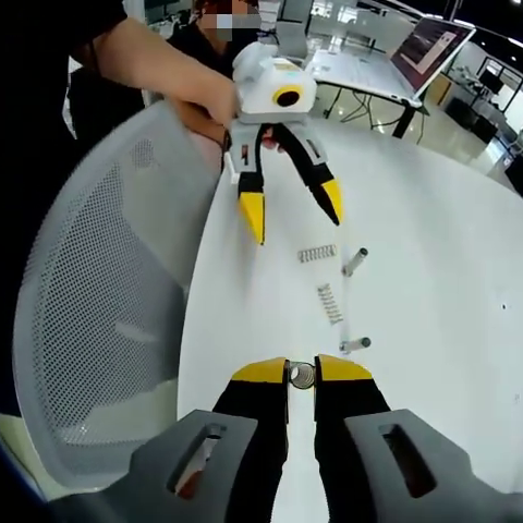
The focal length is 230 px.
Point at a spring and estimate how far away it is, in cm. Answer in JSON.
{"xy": [324, 291], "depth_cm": 29.5}
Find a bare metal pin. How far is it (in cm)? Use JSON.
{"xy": [353, 264], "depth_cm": 28.3}
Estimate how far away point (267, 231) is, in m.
0.325
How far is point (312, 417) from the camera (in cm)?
21.6
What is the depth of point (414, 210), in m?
0.406
